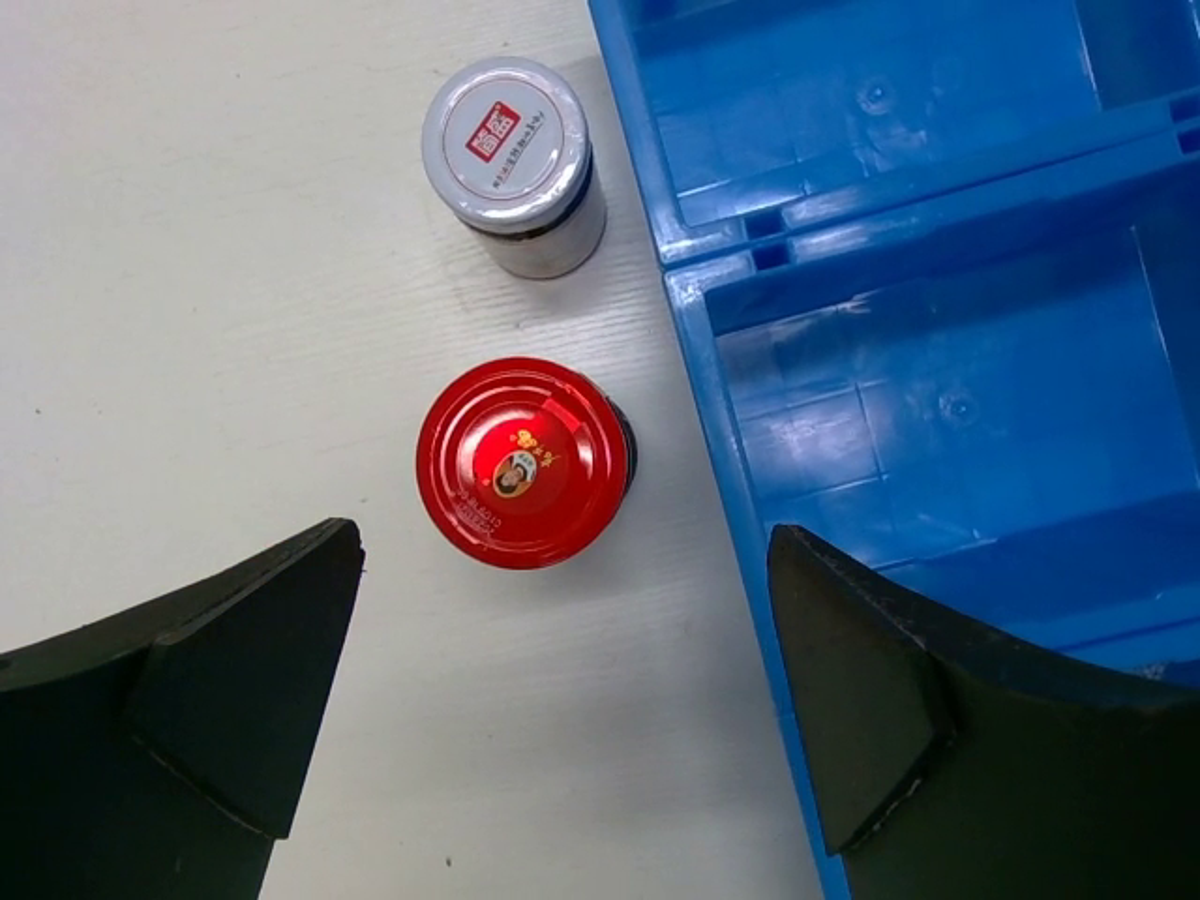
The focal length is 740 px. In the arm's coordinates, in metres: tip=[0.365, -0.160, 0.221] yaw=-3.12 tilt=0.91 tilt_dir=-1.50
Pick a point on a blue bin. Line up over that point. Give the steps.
Blue bin: pixel (923, 207)
Spot straight below the gripper: (585, 516)
Error right in the image ≈ 0.108 m
Error up in the image ≈ 0.100 m
Image right, in the arm's axes = (cos(yaw), sin(yaw)) = (cos(-3.12), sin(-3.12)) = (-1.000, -0.022)
Image up, in the arm's axes = (-sin(yaw), cos(yaw)) = (0.022, -1.000)
Move = error right × image right + error up × image up = 0.108 × (-1.000, -0.022) + 0.100 × (0.022, -1.000) = (-0.106, -0.102) m
New position = tip + move = (0.365, -0.160) + (-0.106, -0.102) = (0.259, -0.262) m
Length of the move = √((-0.106)² + (-0.102)²) = 0.147 m
Lined up before the move (within 0.02 m)? 0.147 ≥ 0.02, so no
